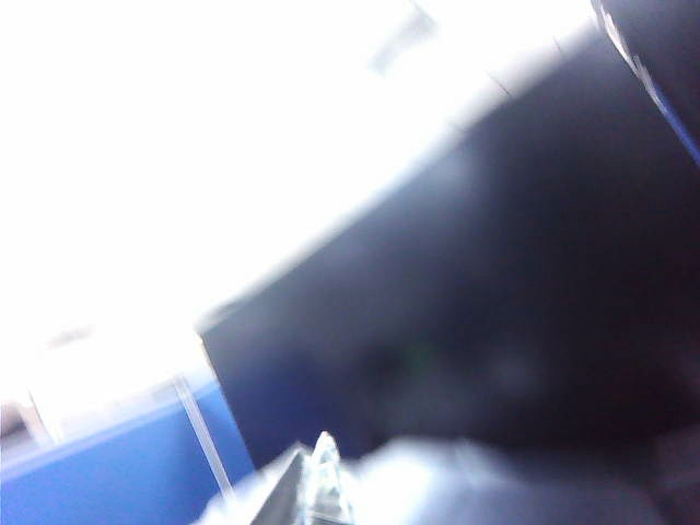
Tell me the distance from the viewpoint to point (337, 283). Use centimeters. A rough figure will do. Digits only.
58
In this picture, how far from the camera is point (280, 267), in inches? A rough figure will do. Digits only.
24
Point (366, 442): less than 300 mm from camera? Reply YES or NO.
NO
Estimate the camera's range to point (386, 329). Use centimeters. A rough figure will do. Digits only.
55
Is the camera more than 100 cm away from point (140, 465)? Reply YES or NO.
NO
